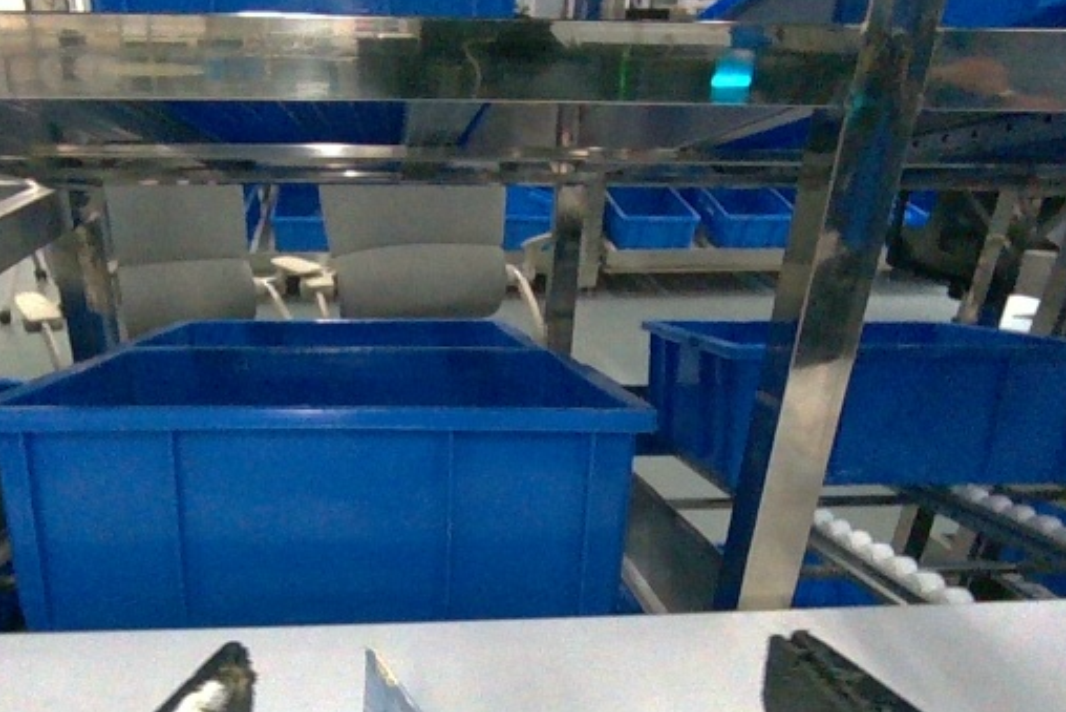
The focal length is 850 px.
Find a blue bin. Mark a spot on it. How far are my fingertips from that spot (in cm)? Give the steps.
Where the fingertips would meet: pixel (515, 671), depth ~ 10.0 cm
Blue bin: pixel (192, 486), depth ~ 57.6 cm
Ahead = object depth - fingertip depth = 57.6 - 10.0 = 47.6 cm
Right of the fingertips ~ -17.9 cm
Down from the fingertips ~ -1.8 cm
Total distance = sqrt(ahead**2 + right**2 + down**2) = sqrt(47.6**2 + (-17.9)**2 + (-1.8)**2) = 50.9 cm
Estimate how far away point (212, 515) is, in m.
0.584
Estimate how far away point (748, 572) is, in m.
0.560
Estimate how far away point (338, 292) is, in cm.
175.9
